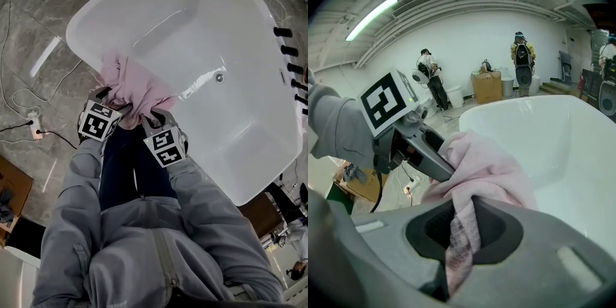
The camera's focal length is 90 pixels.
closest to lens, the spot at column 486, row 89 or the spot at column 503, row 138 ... spot at column 503, row 138
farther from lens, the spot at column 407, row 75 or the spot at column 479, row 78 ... spot at column 407, row 75
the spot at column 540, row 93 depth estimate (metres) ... 1.70
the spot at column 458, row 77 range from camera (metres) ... 2.09
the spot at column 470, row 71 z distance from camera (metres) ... 1.96
